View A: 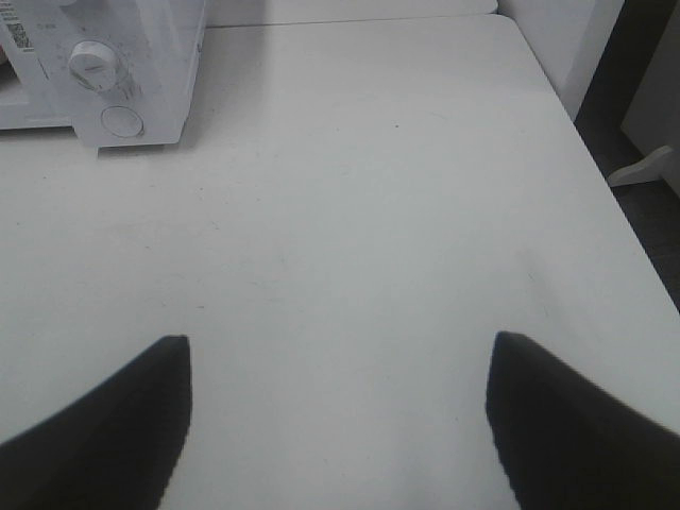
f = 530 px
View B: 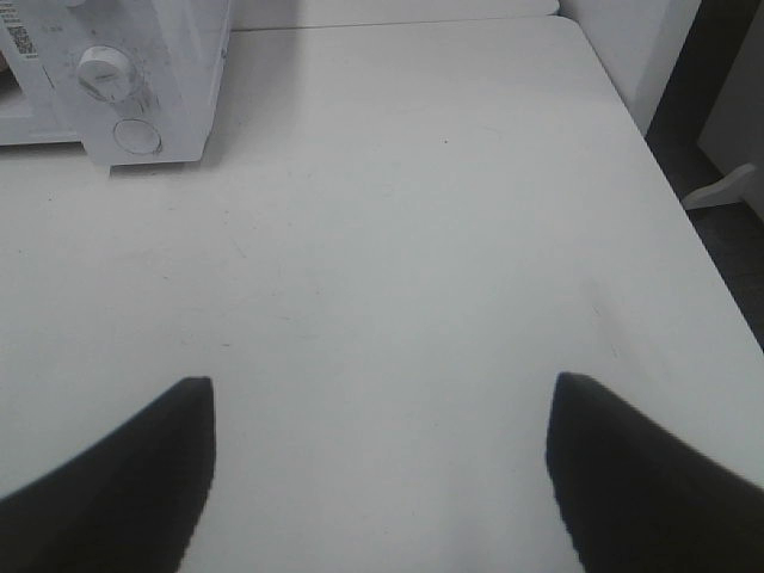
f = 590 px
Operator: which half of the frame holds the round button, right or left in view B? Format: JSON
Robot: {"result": "left"}
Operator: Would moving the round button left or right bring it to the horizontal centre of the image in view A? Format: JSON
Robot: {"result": "right"}
